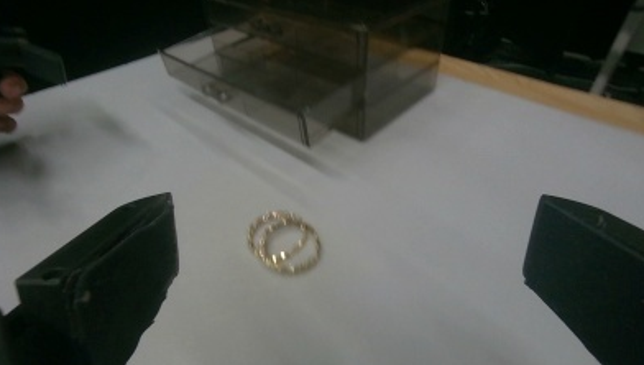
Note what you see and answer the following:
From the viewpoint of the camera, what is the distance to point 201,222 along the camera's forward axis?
273 mm

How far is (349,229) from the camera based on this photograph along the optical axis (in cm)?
26.3

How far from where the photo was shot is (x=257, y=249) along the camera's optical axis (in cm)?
25.1

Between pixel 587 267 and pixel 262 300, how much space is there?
0.600ft

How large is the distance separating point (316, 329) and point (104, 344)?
16.0 centimetres

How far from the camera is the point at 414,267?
0.772ft

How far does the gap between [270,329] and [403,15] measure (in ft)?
0.862

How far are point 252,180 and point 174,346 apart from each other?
5.76 inches

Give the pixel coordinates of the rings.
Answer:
(285, 242)

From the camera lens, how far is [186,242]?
259 millimetres

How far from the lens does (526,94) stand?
1.318ft

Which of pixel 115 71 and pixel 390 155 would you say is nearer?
pixel 390 155

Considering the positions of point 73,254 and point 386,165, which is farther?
point 386,165

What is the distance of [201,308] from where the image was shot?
218 mm

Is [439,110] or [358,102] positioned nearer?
[358,102]

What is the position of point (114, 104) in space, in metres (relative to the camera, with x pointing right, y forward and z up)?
(-0.253, 0.427, 0.095)

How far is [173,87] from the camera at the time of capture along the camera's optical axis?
1.486 ft

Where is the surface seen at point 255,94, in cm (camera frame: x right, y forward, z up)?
(-5.6, 29.8, 7.3)
